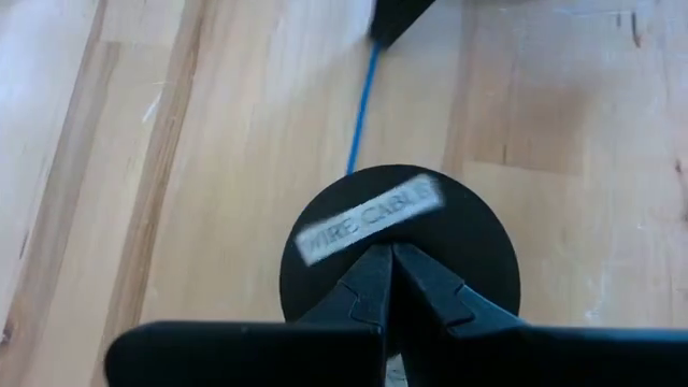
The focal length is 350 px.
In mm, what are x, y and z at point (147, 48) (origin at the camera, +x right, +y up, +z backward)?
(-91, 68, -158)

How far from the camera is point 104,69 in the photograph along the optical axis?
158 millimetres

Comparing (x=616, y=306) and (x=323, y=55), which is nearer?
(x=616, y=306)

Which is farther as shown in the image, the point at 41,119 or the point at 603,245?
the point at 41,119

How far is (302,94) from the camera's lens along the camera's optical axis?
0.147m

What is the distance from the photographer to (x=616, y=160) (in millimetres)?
130

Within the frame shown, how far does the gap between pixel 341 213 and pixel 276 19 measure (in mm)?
101

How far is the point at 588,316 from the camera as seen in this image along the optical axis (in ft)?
0.400

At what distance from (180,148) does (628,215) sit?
178mm

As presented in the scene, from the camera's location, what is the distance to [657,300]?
0.121 metres

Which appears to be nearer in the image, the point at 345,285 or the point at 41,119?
the point at 345,285

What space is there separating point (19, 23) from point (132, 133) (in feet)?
0.284

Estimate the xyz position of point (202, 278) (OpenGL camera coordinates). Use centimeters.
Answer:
(-5.7, -3.2, -13.7)

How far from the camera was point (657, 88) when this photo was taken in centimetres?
13.3

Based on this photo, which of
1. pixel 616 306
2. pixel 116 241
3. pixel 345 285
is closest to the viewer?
pixel 345 285

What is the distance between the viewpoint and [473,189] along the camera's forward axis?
0.133 meters

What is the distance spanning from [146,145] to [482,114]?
141mm

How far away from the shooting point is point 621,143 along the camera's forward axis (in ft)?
0.430

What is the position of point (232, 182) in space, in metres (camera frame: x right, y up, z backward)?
(-0.047, 0.006, -0.143)

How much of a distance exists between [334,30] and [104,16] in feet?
0.365

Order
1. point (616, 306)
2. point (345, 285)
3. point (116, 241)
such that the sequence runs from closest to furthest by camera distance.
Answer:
1. point (345, 285)
2. point (616, 306)
3. point (116, 241)

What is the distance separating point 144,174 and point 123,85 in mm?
44

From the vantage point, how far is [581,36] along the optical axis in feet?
0.458
